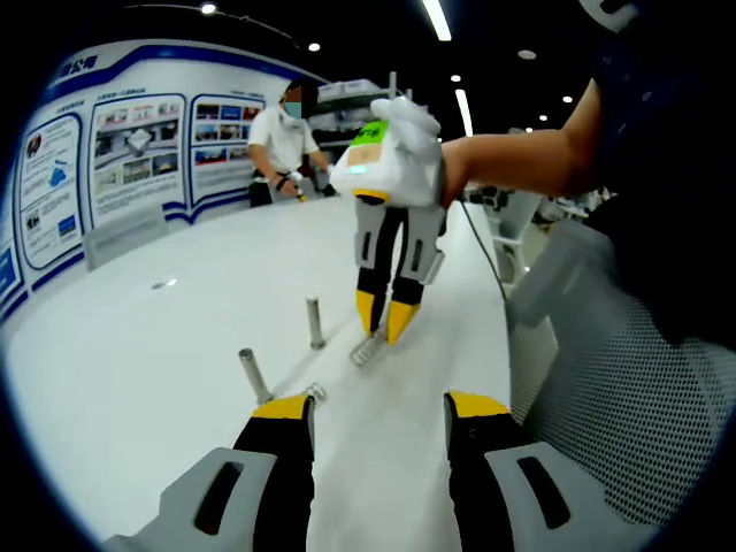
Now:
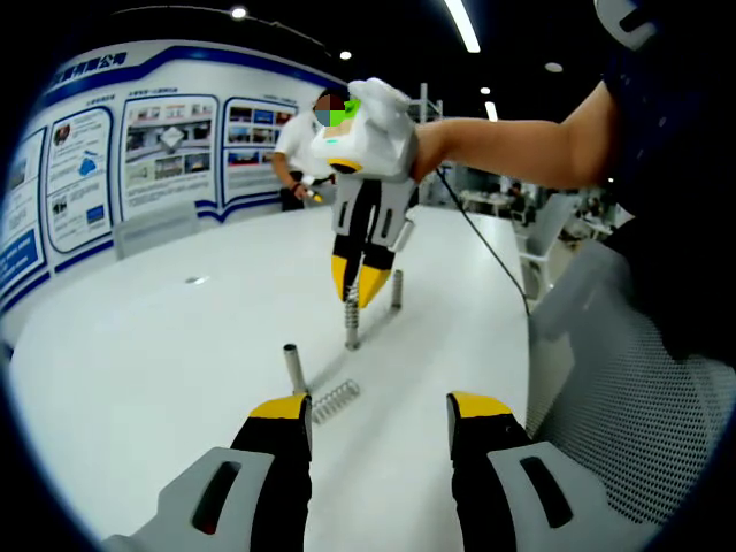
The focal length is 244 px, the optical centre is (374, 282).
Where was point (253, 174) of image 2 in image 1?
[221, 171]
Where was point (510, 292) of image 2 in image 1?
[484, 278]
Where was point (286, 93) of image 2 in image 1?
[254, 88]
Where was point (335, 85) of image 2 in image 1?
[301, 77]
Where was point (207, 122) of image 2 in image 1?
[174, 121]
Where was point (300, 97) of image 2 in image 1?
[267, 90]
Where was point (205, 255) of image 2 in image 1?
[172, 259]
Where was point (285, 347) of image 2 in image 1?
[241, 353]
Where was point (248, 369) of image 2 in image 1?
[214, 377]
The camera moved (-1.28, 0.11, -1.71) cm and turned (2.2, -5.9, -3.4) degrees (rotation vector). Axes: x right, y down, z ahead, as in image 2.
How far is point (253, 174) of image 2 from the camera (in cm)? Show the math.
Match in image 1: (221, 171)
Lens distortion: too large to triangulate
Estimated depth ≈ 203.8 cm
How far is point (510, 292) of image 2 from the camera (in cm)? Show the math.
Match in image 1: (484, 278)
Lens distortion: too large to triangulate
Estimated depth ≈ 41.6 cm
